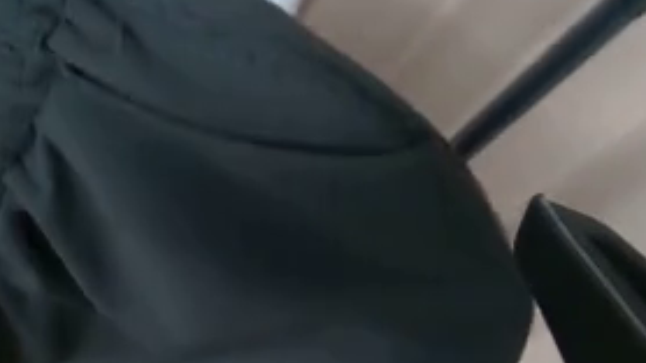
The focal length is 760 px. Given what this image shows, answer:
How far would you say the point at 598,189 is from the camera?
2.636 feet

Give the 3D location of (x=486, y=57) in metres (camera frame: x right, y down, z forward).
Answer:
(0.157, -0.122, 0.806)

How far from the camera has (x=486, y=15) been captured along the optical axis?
0.788 meters

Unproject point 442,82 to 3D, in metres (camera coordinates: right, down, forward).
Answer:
(0.122, -0.104, 0.861)

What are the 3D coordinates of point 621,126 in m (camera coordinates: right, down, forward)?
(0.265, -0.047, 0.751)

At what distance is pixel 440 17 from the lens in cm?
82.5

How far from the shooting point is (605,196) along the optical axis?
0.797 metres

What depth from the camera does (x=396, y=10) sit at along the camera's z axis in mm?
855

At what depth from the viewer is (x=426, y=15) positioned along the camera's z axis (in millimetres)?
835

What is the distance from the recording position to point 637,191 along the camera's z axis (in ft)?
2.542

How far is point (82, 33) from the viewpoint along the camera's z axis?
0.680 feet

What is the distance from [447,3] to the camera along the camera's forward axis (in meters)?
0.813
